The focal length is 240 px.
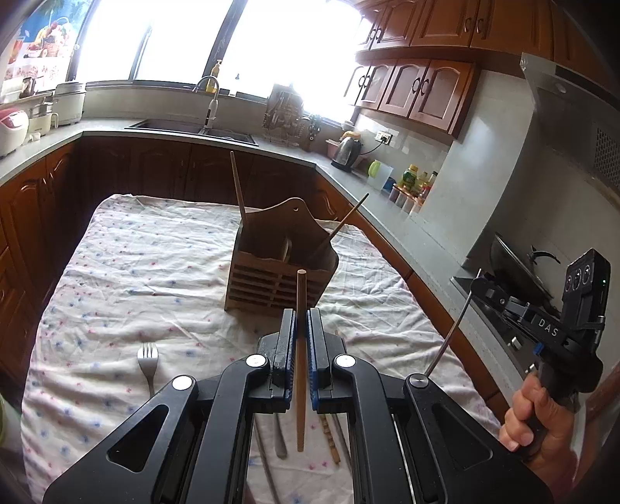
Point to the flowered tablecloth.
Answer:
[154,279]

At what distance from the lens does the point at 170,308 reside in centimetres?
32.5

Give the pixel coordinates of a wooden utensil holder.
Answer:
(279,267)

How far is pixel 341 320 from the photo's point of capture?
0.43m

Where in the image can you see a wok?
(515, 271)

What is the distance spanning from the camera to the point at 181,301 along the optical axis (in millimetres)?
343

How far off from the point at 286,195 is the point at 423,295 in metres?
1.02

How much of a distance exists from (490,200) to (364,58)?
1.41m

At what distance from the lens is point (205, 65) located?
1.32 meters

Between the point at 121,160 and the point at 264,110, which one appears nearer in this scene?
the point at 121,160

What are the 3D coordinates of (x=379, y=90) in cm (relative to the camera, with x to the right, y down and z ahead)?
(52.7, -107.0, 122.6)

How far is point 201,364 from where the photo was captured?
27.4 cm

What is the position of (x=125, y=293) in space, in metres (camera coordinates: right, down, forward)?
(-0.275, 0.062, 0.306)

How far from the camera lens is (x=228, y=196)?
4.351ft

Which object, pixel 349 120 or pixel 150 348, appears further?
pixel 349 120

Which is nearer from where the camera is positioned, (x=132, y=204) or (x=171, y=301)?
(x=171, y=301)

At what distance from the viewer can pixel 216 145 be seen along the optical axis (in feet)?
3.65

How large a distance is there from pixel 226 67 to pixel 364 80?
1.05 m

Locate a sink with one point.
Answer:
(193,129)

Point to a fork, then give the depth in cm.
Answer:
(148, 362), 23.4 cm

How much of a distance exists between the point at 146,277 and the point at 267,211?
239mm

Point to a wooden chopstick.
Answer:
(300, 349)

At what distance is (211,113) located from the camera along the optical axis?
1.33 metres
